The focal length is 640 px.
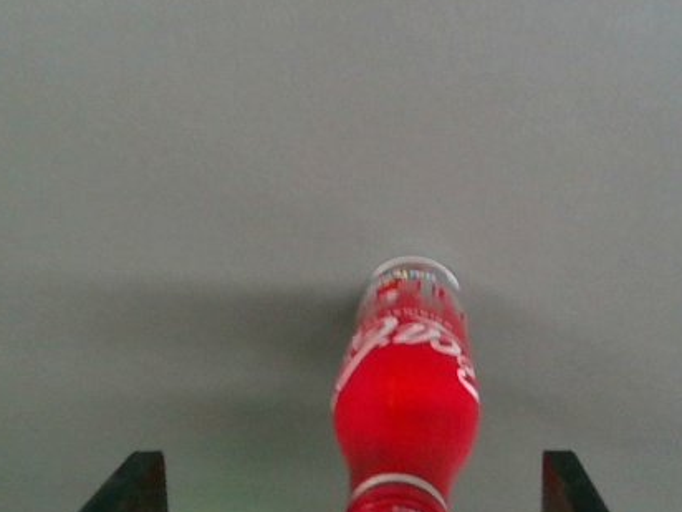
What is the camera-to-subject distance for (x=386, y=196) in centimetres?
30.6

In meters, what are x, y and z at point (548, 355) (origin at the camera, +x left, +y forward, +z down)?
(-0.106, 0.319, 0.050)

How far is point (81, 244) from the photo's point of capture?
1.078ft

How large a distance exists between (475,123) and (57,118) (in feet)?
0.654

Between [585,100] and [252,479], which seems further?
[252,479]

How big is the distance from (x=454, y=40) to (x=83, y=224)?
0.201m

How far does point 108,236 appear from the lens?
12.84 inches

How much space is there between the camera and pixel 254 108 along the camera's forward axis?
0.989ft

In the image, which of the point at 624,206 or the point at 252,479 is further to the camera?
the point at 252,479

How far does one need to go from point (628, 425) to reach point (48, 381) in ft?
1.008

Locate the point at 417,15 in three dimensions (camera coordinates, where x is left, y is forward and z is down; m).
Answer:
(-0.035, 0.282, -0.108)

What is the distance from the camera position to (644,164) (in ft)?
0.948

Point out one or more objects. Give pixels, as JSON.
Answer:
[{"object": "bottle", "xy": [406, 393]}]

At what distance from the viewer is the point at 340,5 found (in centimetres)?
28.5

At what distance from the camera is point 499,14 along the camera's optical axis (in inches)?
10.96

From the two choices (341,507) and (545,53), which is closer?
(545,53)

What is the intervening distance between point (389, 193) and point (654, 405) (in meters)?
0.176

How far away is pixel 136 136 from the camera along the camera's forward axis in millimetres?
311
